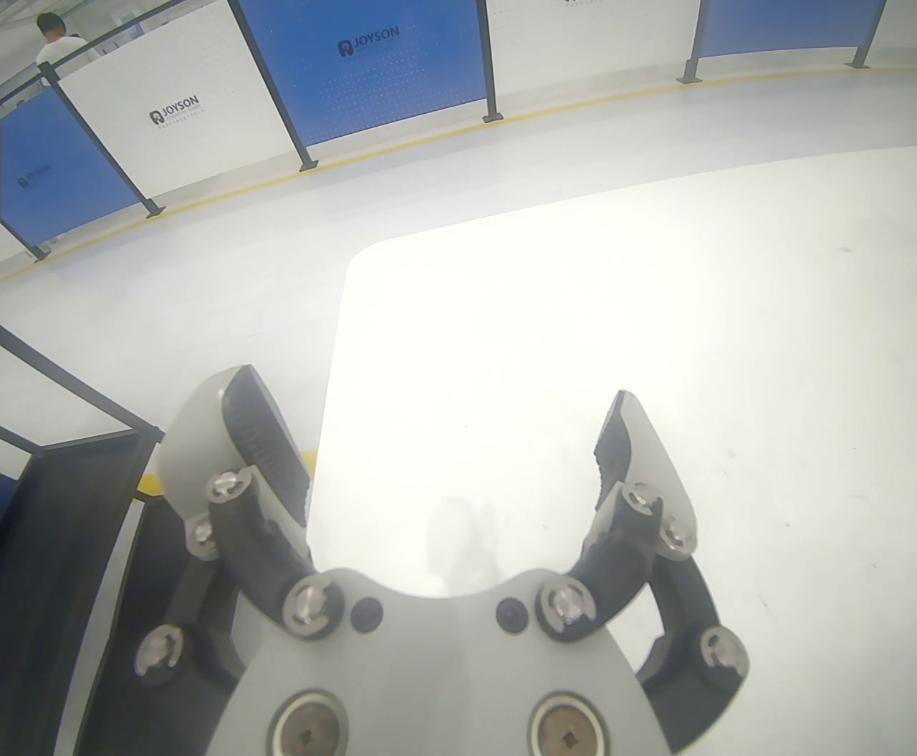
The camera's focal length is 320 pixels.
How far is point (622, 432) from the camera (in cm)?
10.0
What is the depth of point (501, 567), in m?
0.201
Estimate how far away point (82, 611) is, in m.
0.524
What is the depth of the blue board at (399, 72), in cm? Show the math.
Real size ~ 128.5 cm
Opposite edges: (269, 72), (482, 72)
Size in the image = 482 - 269 = 213 px
Depth = focal length * real size / size in the image = 320 * 128.5 / 213 = 193.1 cm
